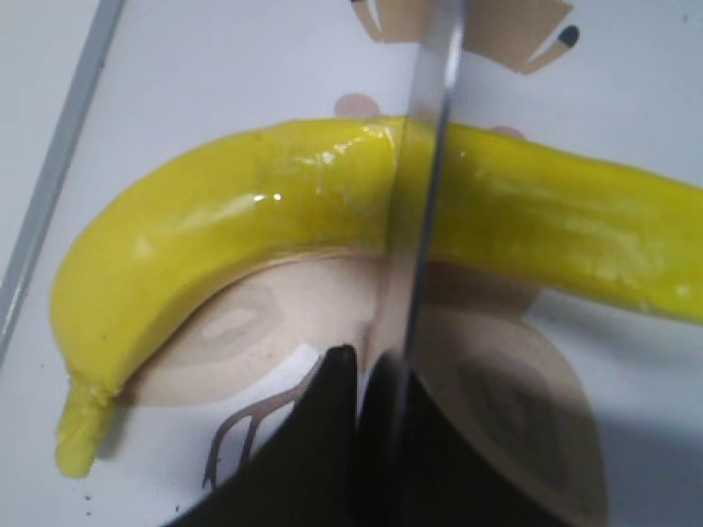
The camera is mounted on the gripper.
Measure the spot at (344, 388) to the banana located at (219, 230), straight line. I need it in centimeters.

4.7 cm.

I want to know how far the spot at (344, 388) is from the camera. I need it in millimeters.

98 mm.

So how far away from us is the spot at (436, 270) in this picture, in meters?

0.145 m.

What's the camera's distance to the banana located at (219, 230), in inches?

4.8 in.

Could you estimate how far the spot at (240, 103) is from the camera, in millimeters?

155 mm.

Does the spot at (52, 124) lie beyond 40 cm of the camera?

No.

